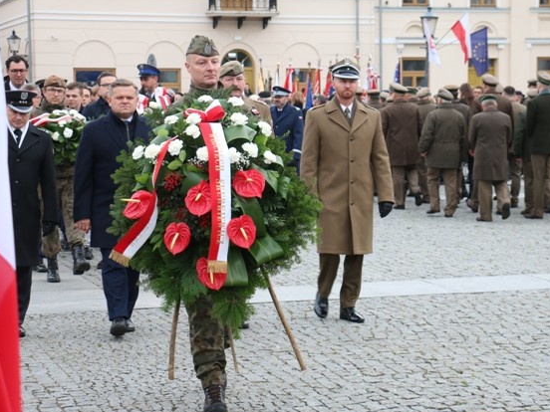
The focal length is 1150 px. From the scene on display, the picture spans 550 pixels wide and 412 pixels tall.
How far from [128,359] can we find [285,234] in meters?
1.96

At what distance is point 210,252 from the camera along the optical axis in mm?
6147

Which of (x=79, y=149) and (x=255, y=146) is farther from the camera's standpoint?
(x=79, y=149)

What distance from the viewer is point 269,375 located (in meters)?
7.21

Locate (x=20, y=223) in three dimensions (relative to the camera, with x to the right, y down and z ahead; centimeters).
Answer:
(-193, 13, 870)

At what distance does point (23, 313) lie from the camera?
8570 mm

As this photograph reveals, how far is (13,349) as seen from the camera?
241 centimetres

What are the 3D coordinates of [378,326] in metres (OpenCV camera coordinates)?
(0.79, 0.93, 8.82)

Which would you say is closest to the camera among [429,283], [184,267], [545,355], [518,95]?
[184,267]

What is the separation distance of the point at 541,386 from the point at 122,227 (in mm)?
2631

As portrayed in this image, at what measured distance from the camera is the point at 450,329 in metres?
8.64

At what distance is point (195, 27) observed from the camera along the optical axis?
42579mm

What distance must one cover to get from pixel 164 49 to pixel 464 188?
2296 centimetres

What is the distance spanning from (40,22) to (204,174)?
35676 mm

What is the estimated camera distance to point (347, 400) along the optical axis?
21.3 ft

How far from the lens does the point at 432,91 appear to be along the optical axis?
4405 centimetres

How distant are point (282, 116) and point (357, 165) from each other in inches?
246

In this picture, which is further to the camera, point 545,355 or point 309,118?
point 309,118

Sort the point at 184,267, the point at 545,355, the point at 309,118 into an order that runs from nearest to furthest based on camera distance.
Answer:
1. the point at 184,267
2. the point at 545,355
3. the point at 309,118

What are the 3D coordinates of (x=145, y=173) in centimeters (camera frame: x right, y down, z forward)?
(-72, -18, 643)

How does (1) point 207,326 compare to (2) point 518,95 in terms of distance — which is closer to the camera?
(1) point 207,326

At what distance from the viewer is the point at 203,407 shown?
6334 mm

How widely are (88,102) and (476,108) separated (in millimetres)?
6814
